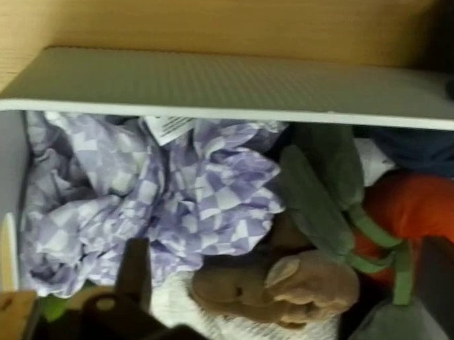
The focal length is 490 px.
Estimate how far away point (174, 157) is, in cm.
33.2
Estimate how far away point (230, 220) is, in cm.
33.5
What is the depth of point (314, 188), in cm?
31.7
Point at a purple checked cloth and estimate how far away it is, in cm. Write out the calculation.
Pixel: (180, 194)
Edges: (25, 202), (274, 213)
Apparent size = √((274 − 25)² + (213 − 202)²) = 249 px
Real size ≈ 17.5 cm
Depth = focal length × real size ÷ apparent size = 490 × 17.5 ÷ 249 = 34.4 cm
